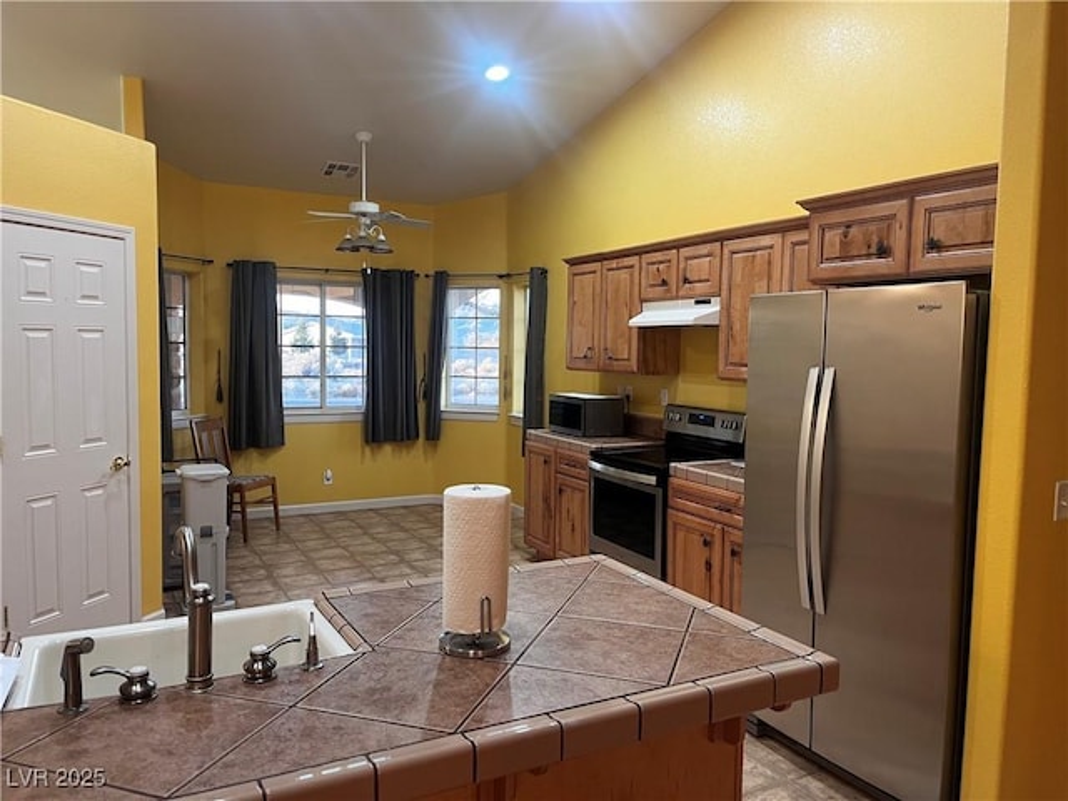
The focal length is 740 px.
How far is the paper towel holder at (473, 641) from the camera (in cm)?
146.9
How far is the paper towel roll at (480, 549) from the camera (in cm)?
143.8
